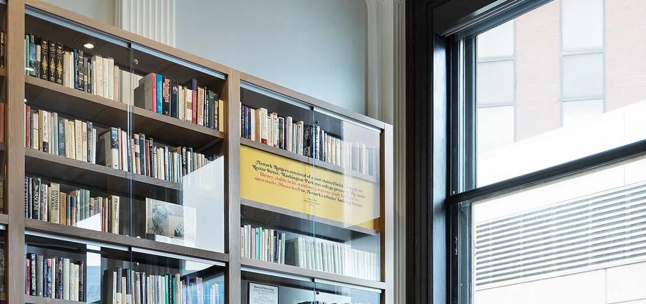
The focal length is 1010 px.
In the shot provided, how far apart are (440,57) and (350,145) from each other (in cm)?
113

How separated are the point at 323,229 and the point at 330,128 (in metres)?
0.61

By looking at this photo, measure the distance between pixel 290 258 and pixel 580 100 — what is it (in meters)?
1.92

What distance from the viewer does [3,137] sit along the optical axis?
4.42 metres

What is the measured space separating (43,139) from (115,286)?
2.47 feet

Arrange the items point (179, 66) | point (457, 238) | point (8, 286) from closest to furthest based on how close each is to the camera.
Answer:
point (8, 286)
point (179, 66)
point (457, 238)

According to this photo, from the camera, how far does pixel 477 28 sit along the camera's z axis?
262 inches

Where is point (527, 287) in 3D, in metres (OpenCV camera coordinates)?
(1.21, 0.80, 5.95)

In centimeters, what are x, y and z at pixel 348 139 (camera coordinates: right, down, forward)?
(15, -7, 602)

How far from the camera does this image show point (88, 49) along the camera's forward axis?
16.0ft

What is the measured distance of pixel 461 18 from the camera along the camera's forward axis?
6.56m

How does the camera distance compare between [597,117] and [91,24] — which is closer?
[91,24]

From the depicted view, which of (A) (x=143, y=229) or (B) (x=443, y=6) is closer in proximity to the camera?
(A) (x=143, y=229)

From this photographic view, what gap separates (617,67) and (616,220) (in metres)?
0.86

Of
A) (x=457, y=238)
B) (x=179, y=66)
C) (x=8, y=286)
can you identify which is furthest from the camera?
(x=457, y=238)

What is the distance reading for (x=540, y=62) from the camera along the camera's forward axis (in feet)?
20.2

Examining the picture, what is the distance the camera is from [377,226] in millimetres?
6065

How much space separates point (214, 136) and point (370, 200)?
47.4 inches

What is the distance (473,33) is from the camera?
669 cm

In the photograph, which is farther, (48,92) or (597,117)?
(597,117)

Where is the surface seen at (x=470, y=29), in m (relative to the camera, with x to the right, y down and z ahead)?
(0.97, -0.81, 6.68)

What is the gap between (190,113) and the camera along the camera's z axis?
17.1 ft

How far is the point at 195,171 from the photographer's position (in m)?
5.16
